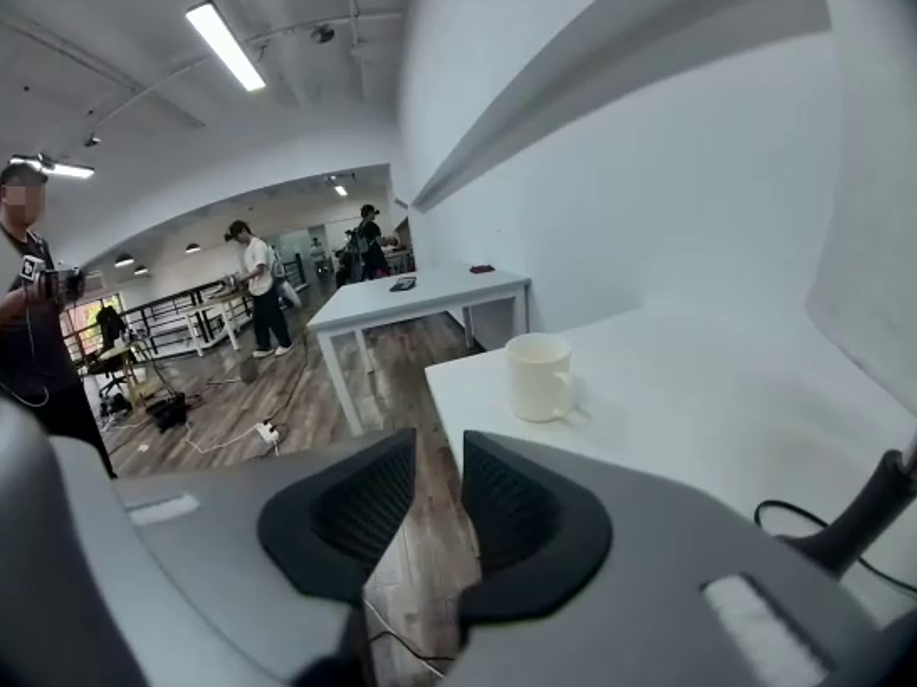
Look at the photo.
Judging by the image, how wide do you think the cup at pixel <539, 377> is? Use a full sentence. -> The true width of the cup at pixel <539, 377> is 7.5 centimeters.
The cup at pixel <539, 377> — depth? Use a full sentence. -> The camera's distance to the cup at pixel <539, 377> comes out to 28.1 centimeters.
